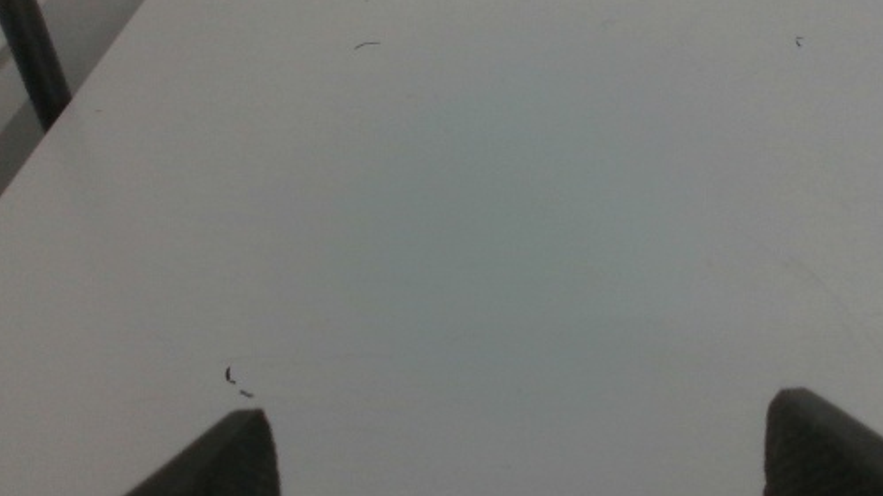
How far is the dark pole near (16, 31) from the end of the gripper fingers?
38.3 centimetres, roughly.
